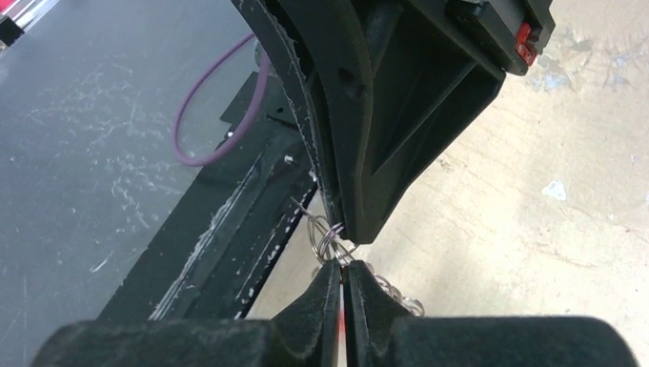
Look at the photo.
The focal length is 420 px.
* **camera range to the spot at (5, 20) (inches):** 22.5
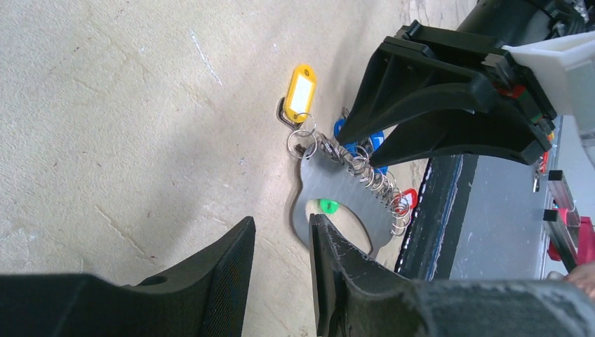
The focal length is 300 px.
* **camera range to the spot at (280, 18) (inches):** 9.1
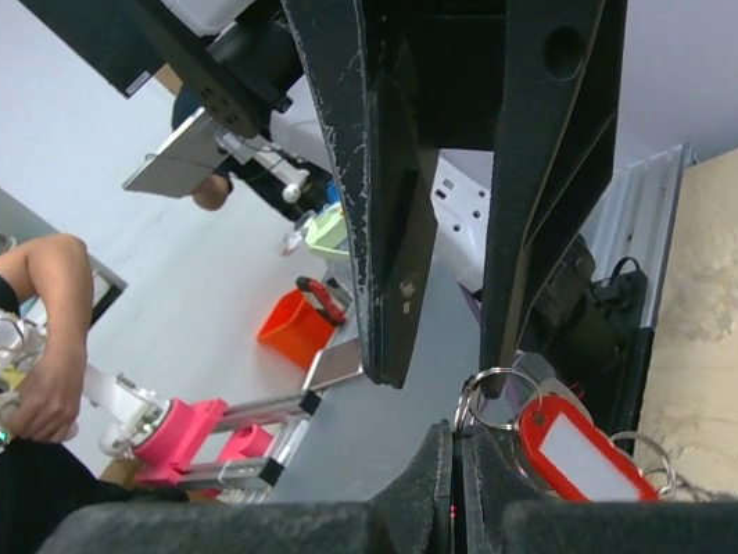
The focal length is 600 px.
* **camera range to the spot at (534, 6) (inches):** 4.5
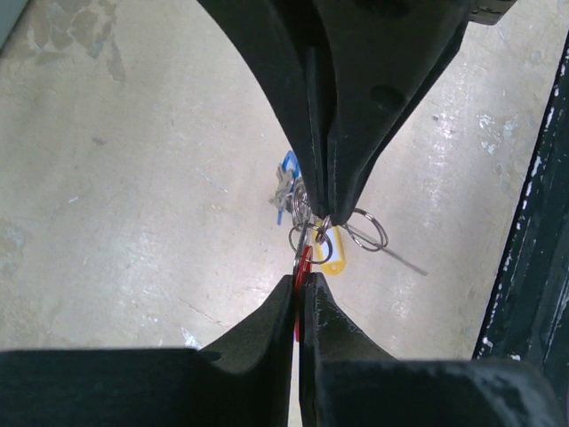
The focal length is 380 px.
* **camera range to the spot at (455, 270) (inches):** 13.1
